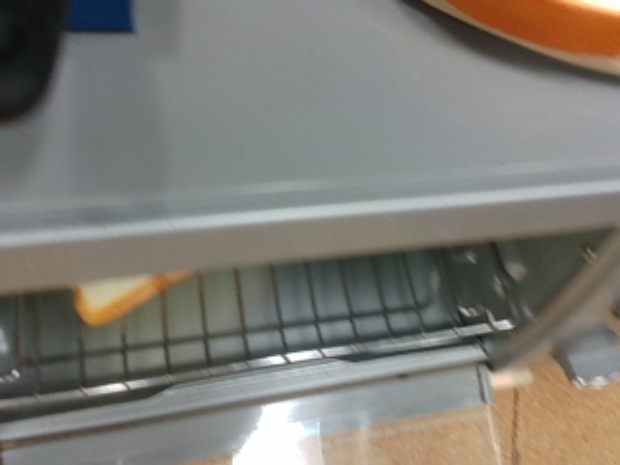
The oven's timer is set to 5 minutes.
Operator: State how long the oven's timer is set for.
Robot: 5 minutes
Operator: The point at (x=266, y=217) nearer to the lens than the toast at (x=126, y=297)? Yes or no?
Robot: Yes.
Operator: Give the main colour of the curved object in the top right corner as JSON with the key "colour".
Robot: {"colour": "orange"}
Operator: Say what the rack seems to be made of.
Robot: The rack seems to be made of metal wire.
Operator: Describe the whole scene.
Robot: A grey toaster oven is seen from above with its door open, and a piece of bread sits on the wire rack inside. Part of a round, orange-edged object and a small blue item are visible above it, and a dark, blurry shape is at the upper left edge. A tan surface shows at the lower right.
